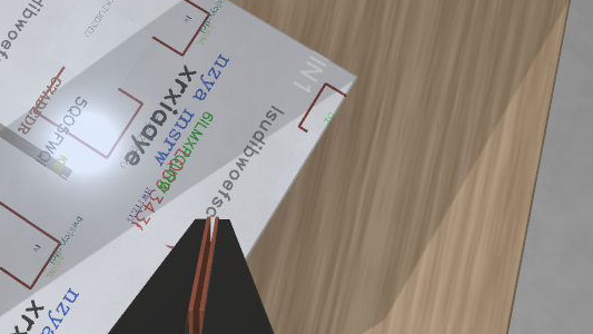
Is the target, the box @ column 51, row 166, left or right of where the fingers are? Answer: left
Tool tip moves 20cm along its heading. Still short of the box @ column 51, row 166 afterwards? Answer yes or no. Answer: No.
